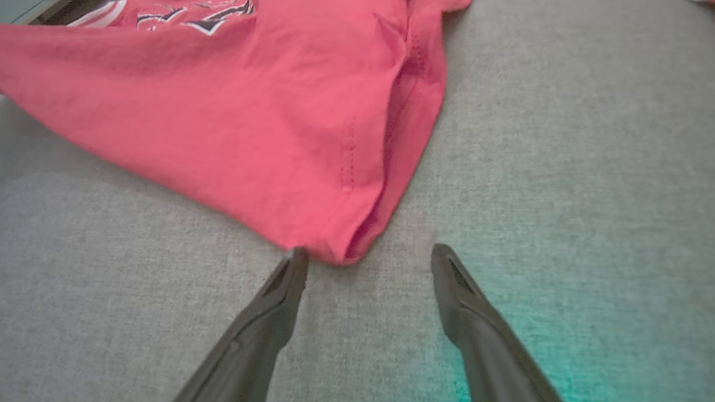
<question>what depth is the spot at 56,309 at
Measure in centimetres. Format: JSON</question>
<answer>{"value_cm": 12.4}</answer>
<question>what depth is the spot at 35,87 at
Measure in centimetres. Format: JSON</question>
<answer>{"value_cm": 18.5}</answer>
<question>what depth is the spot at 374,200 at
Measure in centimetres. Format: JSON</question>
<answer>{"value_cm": 11.3}</answer>
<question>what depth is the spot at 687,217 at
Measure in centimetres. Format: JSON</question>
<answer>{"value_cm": 9.2}</answer>
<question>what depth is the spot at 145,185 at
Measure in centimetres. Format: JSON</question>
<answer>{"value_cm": 15.3}</answer>
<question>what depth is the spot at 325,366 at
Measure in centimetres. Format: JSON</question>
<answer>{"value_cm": 9.0}</answer>
